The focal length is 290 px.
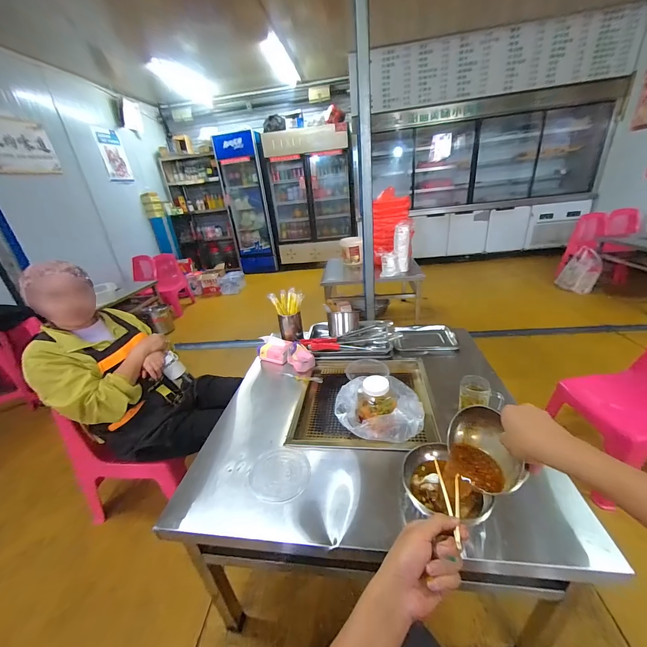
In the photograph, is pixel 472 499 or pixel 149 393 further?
pixel 149 393

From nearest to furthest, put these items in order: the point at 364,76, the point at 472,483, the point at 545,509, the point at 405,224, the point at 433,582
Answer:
the point at 433,582
the point at 472,483
the point at 545,509
the point at 364,76
the point at 405,224

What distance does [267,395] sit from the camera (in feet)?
3.576

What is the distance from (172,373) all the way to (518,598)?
1.327m

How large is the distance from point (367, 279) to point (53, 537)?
2058mm

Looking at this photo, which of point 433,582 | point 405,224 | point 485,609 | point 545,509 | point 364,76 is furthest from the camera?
point 405,224

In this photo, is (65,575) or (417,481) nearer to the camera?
(417,481)

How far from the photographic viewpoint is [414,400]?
2.764 ft

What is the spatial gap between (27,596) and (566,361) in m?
2.569

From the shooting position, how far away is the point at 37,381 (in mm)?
851

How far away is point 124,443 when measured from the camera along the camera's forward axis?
1.028m

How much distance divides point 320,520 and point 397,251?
1.851 metres

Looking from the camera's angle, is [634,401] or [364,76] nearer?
[634,401]

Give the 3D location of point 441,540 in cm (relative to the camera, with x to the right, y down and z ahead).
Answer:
(15.8, 29.1, 38.3)

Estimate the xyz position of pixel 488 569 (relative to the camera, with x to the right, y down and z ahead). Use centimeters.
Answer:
(32.4, 48.5, 56.3)

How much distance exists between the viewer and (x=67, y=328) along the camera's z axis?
2.973 feet

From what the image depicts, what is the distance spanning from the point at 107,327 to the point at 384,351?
102.1 cm

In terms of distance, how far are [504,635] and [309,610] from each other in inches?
21.01

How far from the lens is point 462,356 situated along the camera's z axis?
1.040 m

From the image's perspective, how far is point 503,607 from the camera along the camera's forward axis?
81.5 cm

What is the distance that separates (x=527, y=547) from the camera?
22.98 inches

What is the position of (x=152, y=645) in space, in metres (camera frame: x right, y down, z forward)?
(-0.503, 0.949, 0.842)

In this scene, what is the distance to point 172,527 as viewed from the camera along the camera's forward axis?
0.598 metres
